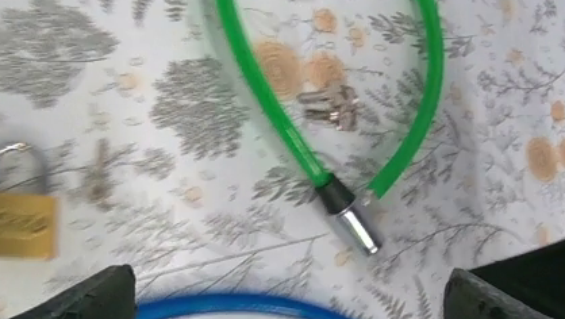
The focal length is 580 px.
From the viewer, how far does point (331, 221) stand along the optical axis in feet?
1.235

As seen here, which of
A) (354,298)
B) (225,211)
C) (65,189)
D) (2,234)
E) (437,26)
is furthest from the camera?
(437,26)

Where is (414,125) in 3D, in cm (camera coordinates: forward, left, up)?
(41.2, -9.3, 2.4)

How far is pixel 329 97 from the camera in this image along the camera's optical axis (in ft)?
1.300

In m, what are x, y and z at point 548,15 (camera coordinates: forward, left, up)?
(0.543, -0.246, 0.132)

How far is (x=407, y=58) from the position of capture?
0.440m

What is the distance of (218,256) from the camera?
33.2 centimetres

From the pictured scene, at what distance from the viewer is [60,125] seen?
0.305 meters

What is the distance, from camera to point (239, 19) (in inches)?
13.83

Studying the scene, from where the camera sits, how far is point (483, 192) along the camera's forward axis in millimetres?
453

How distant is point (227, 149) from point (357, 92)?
11.1 centimetres

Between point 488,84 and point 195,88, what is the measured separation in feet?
0.851

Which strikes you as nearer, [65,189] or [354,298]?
[65,189]

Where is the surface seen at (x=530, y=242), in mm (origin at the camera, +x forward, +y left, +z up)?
(469, -204, -69)

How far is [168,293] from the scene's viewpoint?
0.313 meters

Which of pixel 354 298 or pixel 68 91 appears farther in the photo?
pixel 354 298

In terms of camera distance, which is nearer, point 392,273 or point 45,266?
point 45,266

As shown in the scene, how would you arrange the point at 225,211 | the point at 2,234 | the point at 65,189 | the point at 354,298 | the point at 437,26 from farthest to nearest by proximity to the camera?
the point at 437,26
the point at 354,298
the point at 225,211
the point at 65,189
the point at 2,234

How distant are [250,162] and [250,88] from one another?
45 millimetres

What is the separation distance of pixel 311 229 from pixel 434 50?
171mm

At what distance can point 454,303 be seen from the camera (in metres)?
0.137

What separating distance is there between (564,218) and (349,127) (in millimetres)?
235

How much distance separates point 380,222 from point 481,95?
15.6 centimetres
